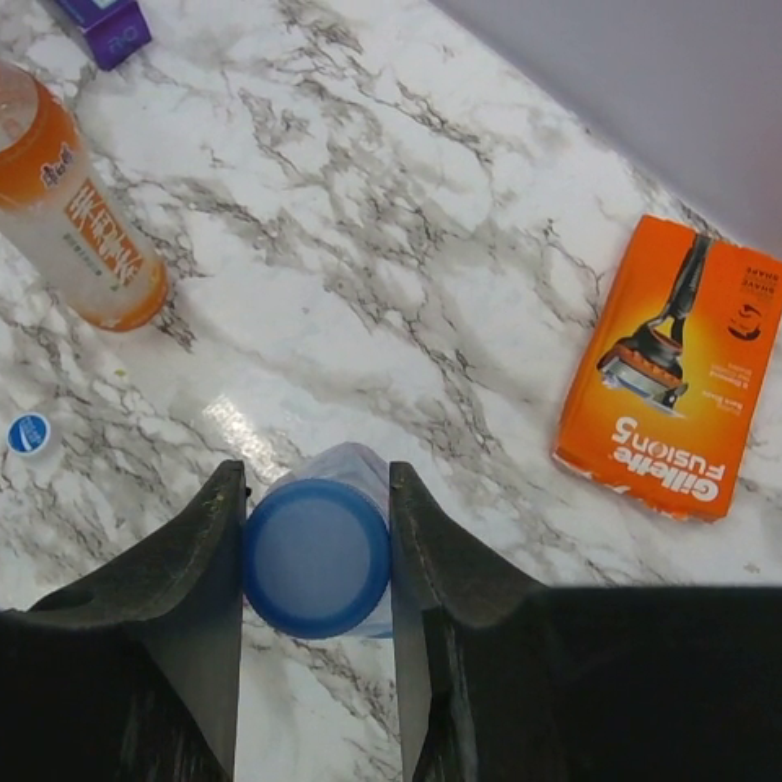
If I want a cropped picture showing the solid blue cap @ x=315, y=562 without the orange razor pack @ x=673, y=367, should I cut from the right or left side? right
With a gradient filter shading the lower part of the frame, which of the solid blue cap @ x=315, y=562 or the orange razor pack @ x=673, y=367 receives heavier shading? the solid blue cap
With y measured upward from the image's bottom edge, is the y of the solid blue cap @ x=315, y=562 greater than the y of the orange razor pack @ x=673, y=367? no
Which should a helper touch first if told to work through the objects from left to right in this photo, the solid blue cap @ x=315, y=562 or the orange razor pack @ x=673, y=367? the solid blue cap
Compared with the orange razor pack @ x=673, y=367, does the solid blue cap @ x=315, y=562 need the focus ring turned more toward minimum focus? yes
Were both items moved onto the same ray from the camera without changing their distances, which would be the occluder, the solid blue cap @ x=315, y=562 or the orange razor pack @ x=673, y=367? the solid blue cap
